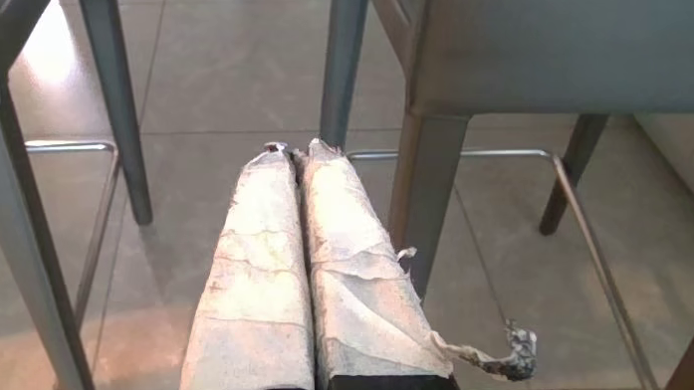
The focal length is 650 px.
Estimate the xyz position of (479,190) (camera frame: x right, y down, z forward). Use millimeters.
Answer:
(232, -8, 1224)

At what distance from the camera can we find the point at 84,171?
117.7 cm

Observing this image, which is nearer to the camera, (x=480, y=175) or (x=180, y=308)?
(x=180, y=308)

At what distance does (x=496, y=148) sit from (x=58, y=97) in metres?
0.930

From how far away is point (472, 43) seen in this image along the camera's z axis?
439 millimetres

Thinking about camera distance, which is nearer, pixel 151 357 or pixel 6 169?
pixel 6 169

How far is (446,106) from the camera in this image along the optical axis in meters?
0.473

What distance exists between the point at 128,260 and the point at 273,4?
95.6cm

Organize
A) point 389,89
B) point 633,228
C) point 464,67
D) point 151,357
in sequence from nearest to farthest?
point 464,67
point 151,357
point 633,228
point 389,89

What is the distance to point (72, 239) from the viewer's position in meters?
1.050

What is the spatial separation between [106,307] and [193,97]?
59.2 centimetres

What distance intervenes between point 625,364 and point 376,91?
748 millimetres

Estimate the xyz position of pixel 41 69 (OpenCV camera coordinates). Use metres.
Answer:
(-0.721, -0.301, 1.439)

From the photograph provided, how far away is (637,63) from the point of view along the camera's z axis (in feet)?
1.530

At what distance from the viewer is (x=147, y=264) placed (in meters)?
1.030

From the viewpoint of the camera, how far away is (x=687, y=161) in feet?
3.988

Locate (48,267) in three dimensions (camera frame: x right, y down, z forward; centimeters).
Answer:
(-27.2, 6.6, 55.4)

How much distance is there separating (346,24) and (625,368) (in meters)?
0.620

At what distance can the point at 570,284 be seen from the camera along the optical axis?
42.57 inches

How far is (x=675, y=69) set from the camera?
1.556ft

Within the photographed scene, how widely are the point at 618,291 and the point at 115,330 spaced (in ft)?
2.412

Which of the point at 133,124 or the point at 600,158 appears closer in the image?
the point at 133,124

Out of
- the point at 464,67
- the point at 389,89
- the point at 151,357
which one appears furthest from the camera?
the point at 389,89
